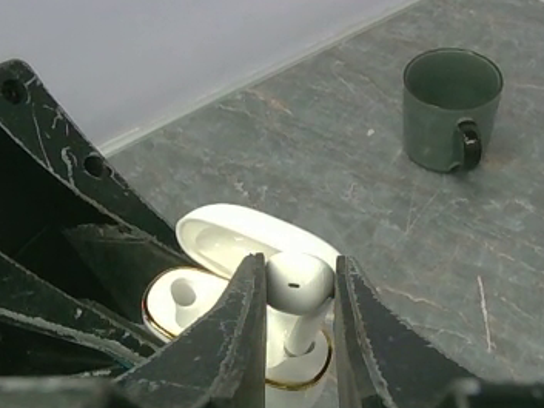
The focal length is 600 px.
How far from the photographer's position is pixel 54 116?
191 mm

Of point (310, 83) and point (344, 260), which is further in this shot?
point (310, 83)

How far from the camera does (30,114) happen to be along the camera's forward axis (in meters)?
0.19

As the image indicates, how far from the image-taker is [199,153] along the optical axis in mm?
639

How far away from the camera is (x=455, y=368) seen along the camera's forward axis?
83 mm

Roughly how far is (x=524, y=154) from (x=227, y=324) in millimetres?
550

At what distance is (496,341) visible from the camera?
0.46 metres

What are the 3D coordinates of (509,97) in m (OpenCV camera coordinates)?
(0.260, -0.116, 0.639)

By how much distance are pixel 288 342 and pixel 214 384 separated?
0.274ft

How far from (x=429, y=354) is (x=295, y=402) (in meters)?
0.10

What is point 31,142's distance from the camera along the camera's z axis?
183mm

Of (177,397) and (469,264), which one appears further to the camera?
(469,264)

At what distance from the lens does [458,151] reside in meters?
0.54

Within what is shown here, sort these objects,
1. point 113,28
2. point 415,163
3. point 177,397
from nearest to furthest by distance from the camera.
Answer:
point 177,397
point 415,163
point 113,28

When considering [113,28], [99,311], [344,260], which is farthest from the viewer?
[113,28]

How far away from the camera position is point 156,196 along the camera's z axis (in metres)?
0.60

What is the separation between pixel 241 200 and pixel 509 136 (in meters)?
0.28

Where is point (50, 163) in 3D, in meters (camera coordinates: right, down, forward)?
(-0.066, -0.012, 0.184)

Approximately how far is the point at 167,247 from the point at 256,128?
0.48 m

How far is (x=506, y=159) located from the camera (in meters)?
0.58

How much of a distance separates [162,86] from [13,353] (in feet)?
1.89

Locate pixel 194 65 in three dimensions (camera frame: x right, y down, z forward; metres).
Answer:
(-0.092, -0.168, 0.734)

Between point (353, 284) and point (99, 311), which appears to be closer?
point (353, 284)
